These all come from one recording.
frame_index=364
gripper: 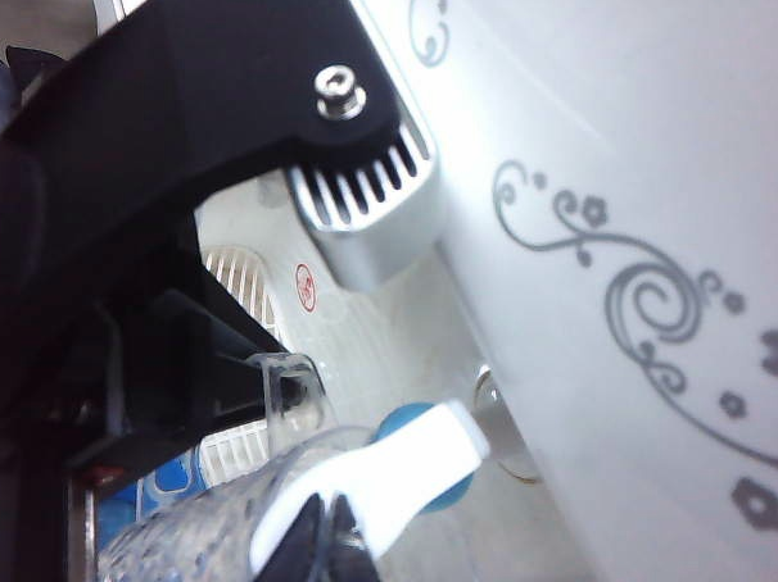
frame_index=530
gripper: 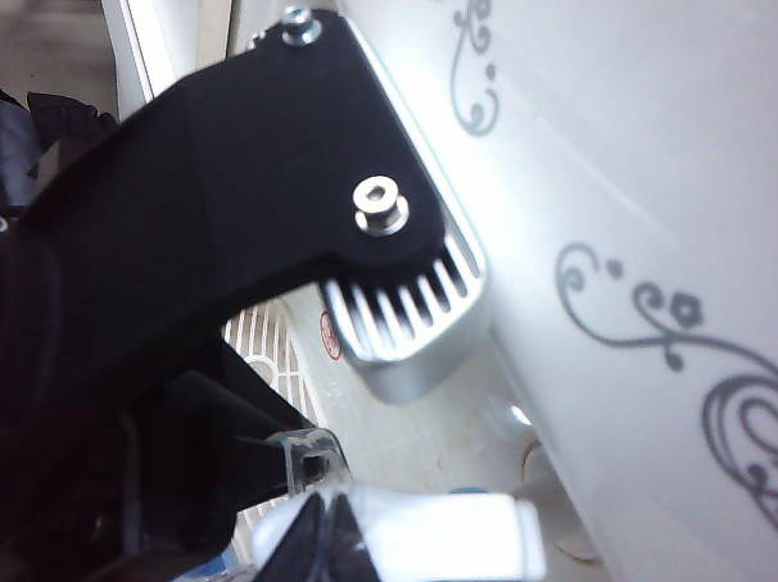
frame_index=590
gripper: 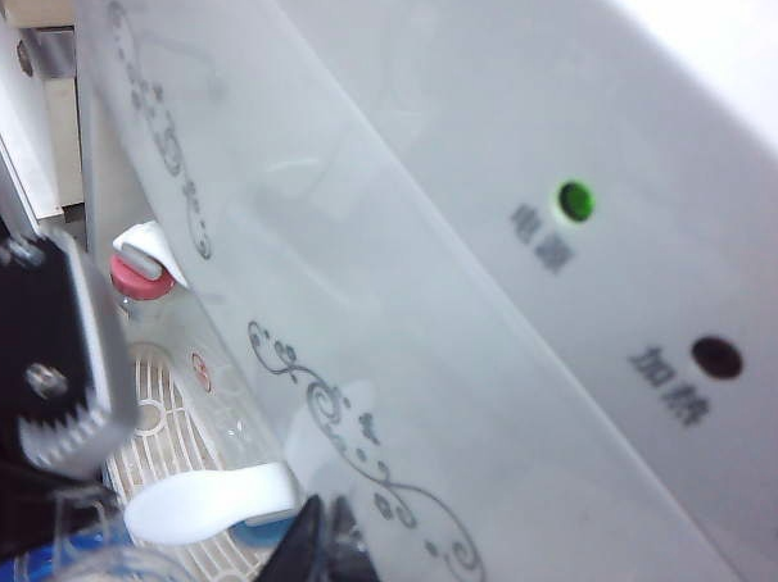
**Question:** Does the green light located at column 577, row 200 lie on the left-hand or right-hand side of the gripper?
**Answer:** Right.

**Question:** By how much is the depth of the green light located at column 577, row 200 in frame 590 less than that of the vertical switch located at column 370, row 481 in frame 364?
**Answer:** 0.03 m.

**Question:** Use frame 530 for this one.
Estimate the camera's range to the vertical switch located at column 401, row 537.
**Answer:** 0.10 m.

